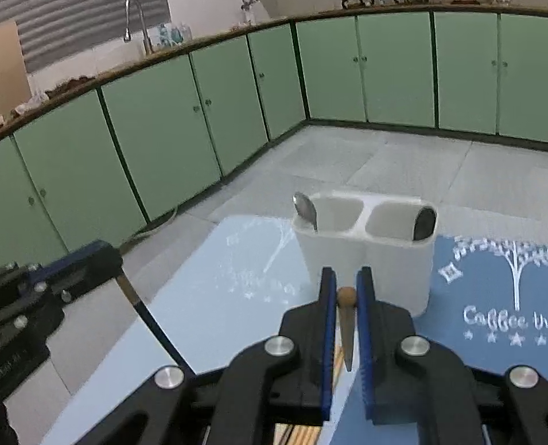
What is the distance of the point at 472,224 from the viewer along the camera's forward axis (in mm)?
1191

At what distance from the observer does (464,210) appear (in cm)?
127.0

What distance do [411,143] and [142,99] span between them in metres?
1.451

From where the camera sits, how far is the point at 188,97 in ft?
5.289

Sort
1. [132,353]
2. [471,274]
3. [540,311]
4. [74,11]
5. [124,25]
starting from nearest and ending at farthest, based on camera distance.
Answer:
[540,311] → [471,274] → [132,353] → [74,11] → [124,25]

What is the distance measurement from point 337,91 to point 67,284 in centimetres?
223.0

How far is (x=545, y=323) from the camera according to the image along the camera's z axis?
299mm

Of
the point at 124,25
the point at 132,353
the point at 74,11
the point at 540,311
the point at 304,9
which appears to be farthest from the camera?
the point at 304,9

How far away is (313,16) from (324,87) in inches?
18.99

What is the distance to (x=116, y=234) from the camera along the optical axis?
152.9cm

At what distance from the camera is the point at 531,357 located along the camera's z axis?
0.277 m

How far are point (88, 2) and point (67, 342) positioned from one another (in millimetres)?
1722

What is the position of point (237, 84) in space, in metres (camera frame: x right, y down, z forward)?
(-0.223, -0.747, 1.830)

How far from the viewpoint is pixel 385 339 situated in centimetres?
8.4

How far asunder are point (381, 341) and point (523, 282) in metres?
0.395

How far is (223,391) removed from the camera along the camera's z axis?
2.68 inches

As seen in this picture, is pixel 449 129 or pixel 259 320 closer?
pixel 259 320

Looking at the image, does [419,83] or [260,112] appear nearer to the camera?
[419,83]

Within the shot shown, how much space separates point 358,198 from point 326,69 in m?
1.959

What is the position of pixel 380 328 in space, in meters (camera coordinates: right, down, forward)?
(0.027, 0.029, 0.087)

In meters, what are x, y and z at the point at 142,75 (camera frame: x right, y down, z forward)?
(-0.618, -0.632, 1.409)

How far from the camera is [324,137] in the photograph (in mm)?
2193

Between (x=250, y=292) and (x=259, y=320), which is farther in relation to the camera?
(x=250, y=292)
